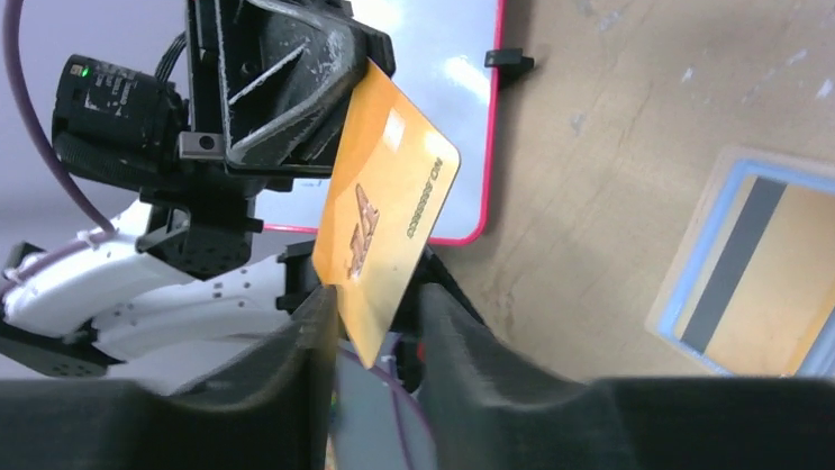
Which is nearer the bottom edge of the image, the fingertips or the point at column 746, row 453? The point at column 746, row 453.
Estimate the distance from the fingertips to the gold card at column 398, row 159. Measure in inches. ~1.7 in.
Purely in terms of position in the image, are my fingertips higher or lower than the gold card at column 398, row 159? Lower.
